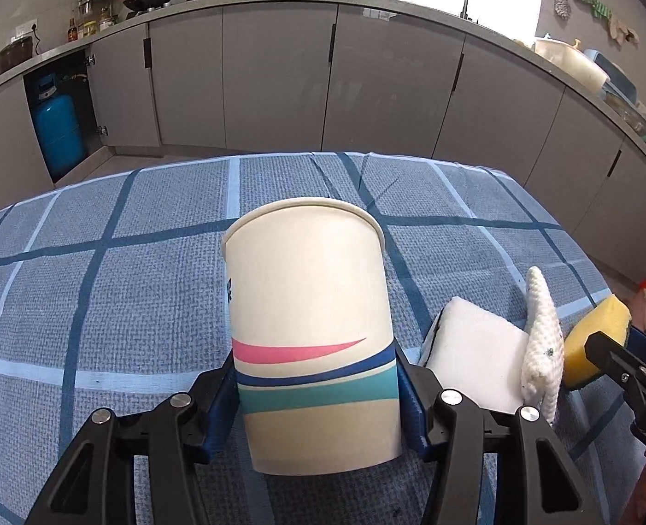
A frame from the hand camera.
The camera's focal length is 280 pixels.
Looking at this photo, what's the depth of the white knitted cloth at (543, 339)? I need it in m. about 0.102 m
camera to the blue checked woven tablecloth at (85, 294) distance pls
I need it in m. about 0.135 m
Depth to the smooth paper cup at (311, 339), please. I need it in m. about 0.077 m
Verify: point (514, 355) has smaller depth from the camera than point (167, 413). no
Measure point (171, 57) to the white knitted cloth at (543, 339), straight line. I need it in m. about 1.377 m
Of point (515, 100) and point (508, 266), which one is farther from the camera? point (515, 100)
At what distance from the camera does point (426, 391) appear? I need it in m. about 0.080 m
